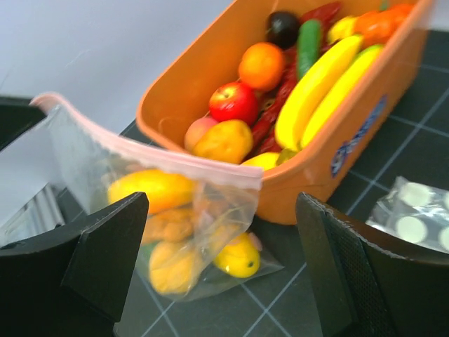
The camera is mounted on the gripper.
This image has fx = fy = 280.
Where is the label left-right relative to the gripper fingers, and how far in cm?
right by 13.9 centimetres

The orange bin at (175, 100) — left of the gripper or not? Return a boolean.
true

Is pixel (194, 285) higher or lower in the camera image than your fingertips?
lower

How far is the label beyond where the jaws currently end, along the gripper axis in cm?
about 13.4 centimetres

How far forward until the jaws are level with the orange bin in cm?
about 27.2 centimetres

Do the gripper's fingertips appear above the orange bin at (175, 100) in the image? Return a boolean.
false

